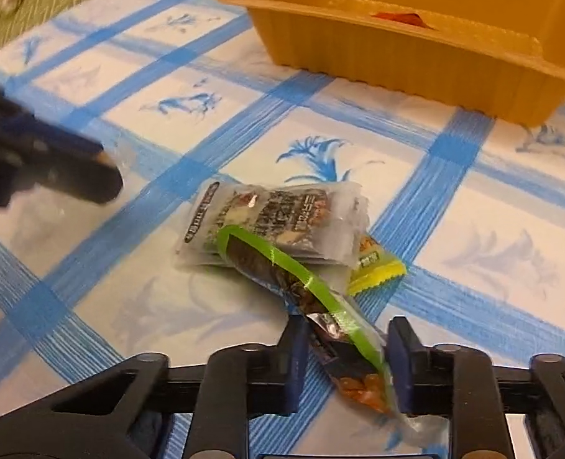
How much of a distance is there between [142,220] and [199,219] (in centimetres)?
4.2

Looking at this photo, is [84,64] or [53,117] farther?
[84,64]

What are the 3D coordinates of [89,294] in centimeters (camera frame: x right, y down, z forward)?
(-9.3, 3.1, 20.8)

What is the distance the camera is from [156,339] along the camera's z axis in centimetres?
19.1

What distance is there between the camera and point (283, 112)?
30.3 centimetres

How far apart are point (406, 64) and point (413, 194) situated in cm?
10.2

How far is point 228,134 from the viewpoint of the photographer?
0.945 feet

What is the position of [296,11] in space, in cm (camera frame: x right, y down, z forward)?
(0.6, -14.0, 27.8)

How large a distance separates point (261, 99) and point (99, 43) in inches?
8.07

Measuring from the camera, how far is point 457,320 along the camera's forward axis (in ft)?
0.62

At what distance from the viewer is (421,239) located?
0.22m

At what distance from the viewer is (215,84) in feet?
1.09

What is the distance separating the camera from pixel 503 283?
201 millimetres

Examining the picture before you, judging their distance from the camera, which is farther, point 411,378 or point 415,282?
point 415,282

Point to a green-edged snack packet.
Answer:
(315,309)

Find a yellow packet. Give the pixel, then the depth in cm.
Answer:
[377, 268], 20.0 cm

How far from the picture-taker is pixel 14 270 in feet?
0.71

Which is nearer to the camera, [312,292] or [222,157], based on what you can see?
[312,292]

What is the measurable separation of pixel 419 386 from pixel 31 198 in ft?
0.82
